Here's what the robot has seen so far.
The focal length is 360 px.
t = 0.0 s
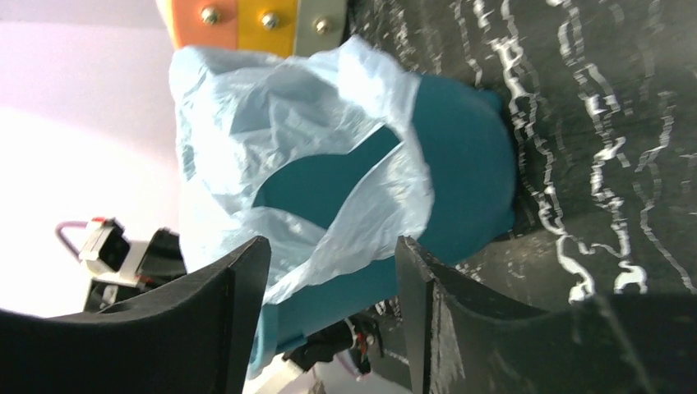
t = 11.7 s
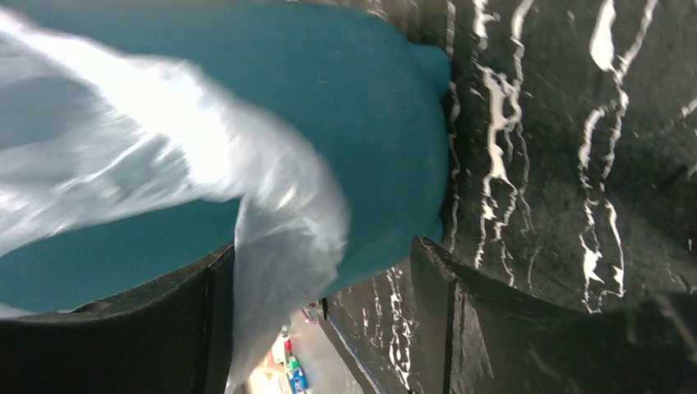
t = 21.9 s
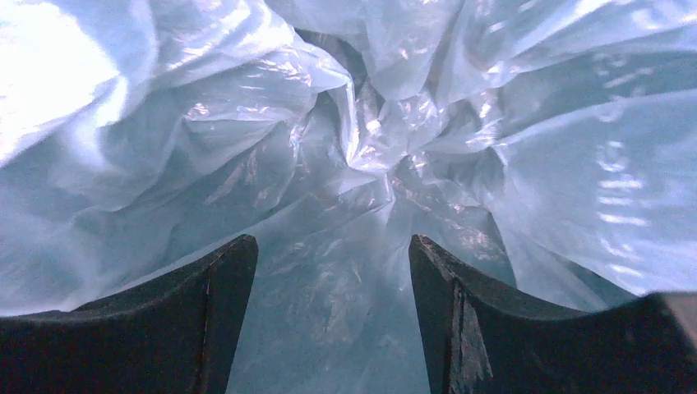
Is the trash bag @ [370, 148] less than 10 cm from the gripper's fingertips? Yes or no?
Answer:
yes
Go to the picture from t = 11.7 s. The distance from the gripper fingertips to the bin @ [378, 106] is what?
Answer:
about 8.4 cm
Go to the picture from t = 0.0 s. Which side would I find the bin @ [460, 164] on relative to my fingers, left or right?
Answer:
right
